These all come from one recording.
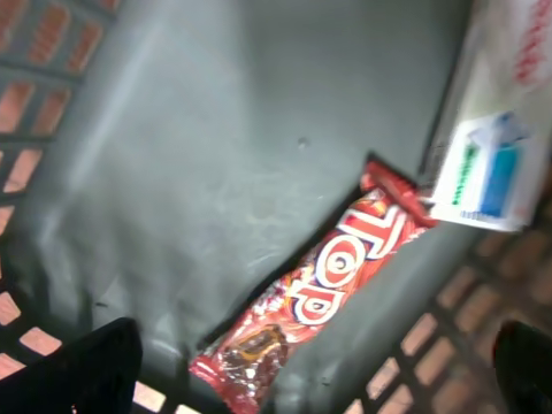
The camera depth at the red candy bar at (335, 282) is 0.208 m.
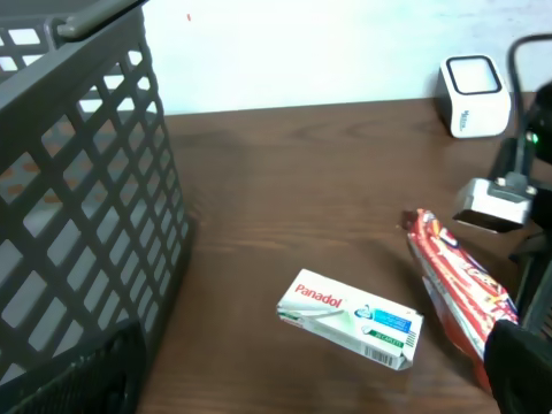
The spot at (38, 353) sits 0.199 m from the camera.
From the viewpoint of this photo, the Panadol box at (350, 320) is 0.331 m away.
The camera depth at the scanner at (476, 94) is 0.520 m.
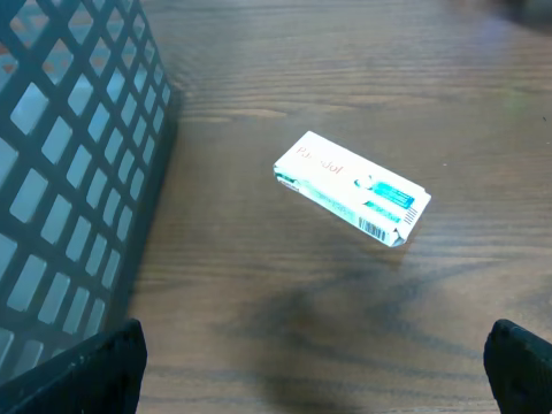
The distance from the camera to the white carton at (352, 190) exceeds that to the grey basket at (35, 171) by 0.104 m.
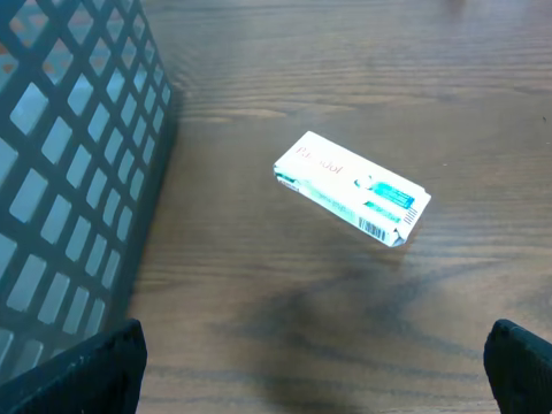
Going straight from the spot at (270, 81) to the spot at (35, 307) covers 0.323 m.
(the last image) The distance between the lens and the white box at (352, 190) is 0.304 m.
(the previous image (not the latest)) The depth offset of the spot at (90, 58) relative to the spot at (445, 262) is -0.042 m.
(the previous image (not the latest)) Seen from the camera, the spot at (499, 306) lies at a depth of 0.258 m.
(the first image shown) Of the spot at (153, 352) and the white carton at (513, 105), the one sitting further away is the spot at (153, 352).
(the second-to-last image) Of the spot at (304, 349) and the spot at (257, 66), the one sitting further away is the spot at (257, 66).
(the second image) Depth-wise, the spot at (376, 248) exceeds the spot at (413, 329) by 0.104 m.
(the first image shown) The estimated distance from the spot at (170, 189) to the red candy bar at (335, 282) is 0.111 m.
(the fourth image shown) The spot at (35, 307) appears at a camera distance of 0.200 m.
